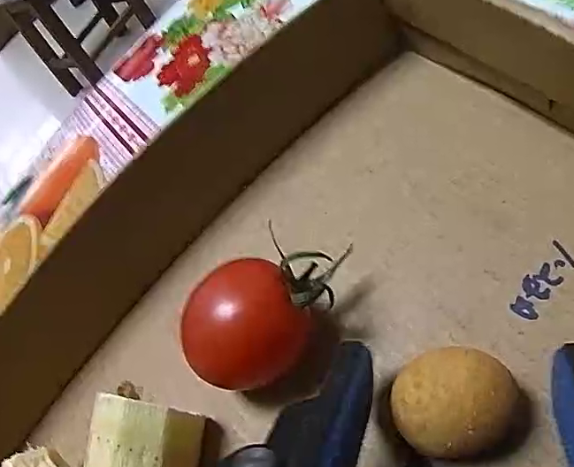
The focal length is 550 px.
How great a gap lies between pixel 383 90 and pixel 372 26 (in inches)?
0.92

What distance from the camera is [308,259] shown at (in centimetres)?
16.0

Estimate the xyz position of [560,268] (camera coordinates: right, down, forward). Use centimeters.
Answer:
(6.9, 0.9, 12.7)

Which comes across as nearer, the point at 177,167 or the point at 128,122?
the point at 177,167

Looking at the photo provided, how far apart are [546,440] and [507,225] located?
0.195 feet

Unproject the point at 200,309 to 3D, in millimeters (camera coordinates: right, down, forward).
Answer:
(-22, 18, 134)

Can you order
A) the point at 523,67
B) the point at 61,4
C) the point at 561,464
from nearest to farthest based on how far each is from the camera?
the point at 561,464 < the point at 523,67 < the point at 61,4

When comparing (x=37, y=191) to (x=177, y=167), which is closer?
(x=177, y=167)

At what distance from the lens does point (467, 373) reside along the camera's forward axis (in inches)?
4.18

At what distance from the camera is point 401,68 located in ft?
0.599

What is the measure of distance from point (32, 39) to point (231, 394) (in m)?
1.872

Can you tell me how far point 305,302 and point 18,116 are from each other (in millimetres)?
2283

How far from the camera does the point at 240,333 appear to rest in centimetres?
12.8

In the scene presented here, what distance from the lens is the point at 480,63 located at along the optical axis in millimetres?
159

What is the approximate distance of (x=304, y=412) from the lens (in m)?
0.095

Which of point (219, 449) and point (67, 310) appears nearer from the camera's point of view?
point (219, 449)

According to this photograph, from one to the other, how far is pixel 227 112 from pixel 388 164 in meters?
0.054

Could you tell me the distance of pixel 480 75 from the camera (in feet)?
0.536

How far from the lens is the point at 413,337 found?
0.445ft

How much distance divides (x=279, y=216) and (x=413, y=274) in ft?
0.163

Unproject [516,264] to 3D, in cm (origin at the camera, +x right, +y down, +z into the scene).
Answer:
(5.9, 0.9, 13.3)

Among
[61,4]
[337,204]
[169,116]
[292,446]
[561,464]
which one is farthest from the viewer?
[61,4]

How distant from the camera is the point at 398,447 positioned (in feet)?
0.408
